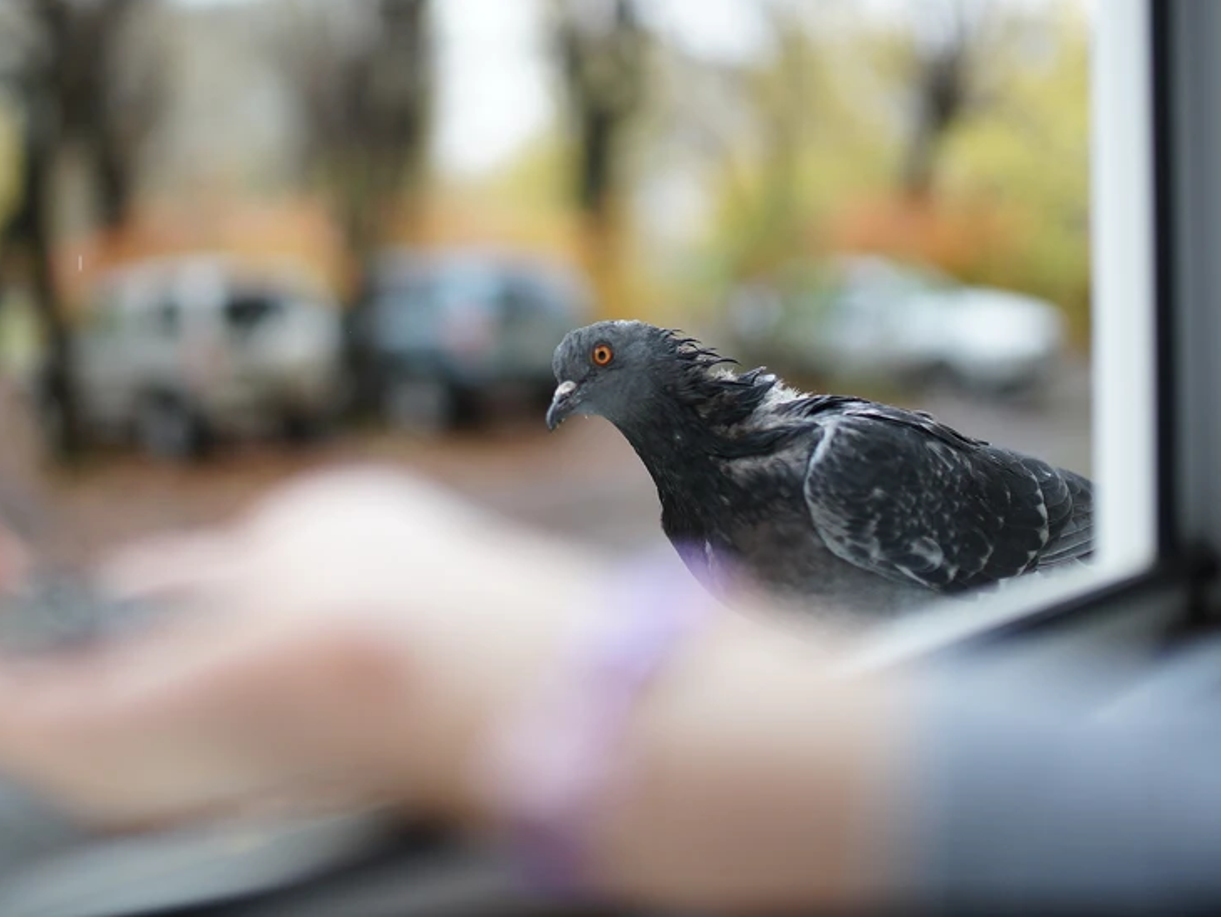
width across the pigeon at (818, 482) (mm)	93
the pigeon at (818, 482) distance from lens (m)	0.811
